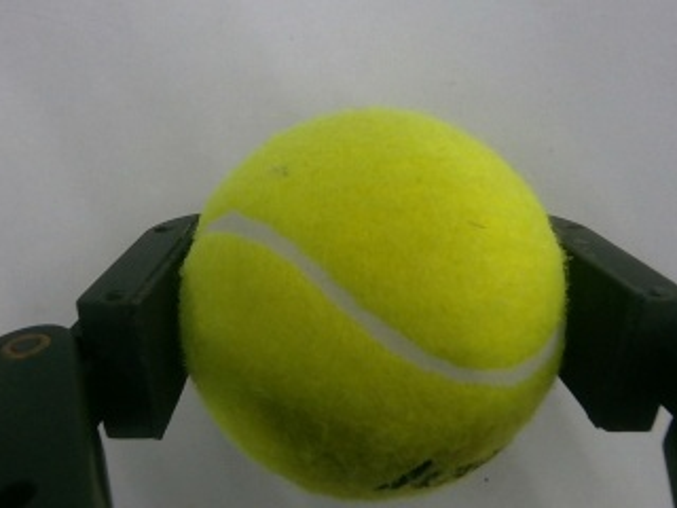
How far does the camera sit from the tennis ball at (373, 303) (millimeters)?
about 64 millimeters
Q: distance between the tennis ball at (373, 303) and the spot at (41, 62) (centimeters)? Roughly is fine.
about 12 centimeters
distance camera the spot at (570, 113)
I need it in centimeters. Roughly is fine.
about 12 centimeters
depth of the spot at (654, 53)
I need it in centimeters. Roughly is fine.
about 12 centimeters
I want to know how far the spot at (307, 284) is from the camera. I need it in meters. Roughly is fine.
about 0.07 meters
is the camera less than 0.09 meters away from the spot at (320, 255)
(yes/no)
yes
